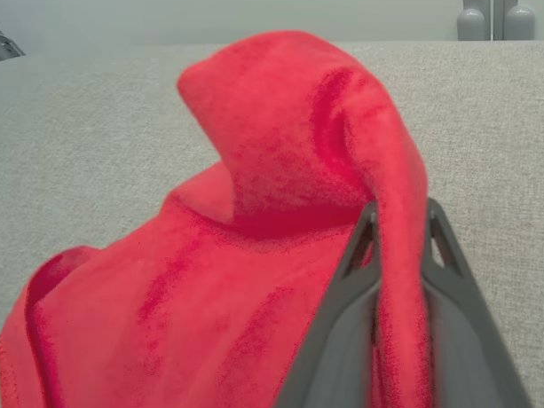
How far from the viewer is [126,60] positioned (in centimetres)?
46.5

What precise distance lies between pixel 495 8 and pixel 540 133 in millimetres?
405

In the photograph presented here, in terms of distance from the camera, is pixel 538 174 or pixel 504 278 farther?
pixel 538 174

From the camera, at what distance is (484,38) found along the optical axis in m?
0.556

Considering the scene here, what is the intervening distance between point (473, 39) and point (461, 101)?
37.2 centimetres

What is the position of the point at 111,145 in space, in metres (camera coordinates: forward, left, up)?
(0.357, 0.114, 0.044)

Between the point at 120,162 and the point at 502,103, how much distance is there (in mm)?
263

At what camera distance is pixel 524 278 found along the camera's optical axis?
0.177 metres

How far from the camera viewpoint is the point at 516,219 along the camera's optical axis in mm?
195

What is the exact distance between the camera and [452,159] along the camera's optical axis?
23.3 cm

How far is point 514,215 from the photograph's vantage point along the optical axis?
0.197 meters

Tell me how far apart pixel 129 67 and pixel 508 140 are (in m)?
0.358

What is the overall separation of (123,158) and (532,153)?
27.2cm

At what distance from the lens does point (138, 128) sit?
0.361m

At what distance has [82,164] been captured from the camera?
35.2cm

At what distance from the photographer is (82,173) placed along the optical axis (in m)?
0.346

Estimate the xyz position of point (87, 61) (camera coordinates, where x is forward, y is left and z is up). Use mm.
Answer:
(495, 184, 147)

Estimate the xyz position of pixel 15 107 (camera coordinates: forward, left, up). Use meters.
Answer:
(0.463, 0.231, 0.090)

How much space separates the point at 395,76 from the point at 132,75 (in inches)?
9.71
